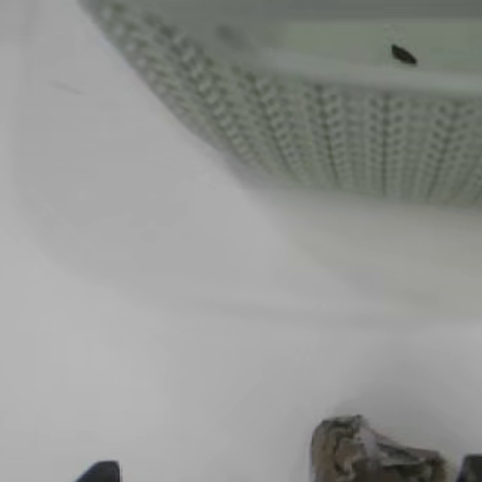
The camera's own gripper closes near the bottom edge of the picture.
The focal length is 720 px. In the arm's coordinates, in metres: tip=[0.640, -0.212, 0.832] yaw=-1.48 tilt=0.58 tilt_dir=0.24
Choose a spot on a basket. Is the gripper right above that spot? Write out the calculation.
Basket: at (451, 102)
Spot straight below the gripper: (302, 465)
Error right in the image: about 0.027 m
Error up in the image: about 0.058 m
Image right, in the arm's axes = (cos(yaw), sin(yaw)) = (cos(-1.48), sin(-1.48)) = (0.091, -0.996)
Image up, in the arm's axes = (-sin(yaw), cos(yaw)) = (0.996, 0.091)
Move = error right * image right + error up * image up = 0.027 * (0.091, -0.996) + 0.058 * (0.996, 0.091) = (0.060, -0.022) m
New position = tip + move = (0.640, -0.212) + (0.060, -0.022) = (0.700, -0.234) m
Length of the move = sqrt(0.060^2 + (-0.022)^2) = 0.064 m
Lined up (within 0.02 m)? 0.064 >= 0.02, so no
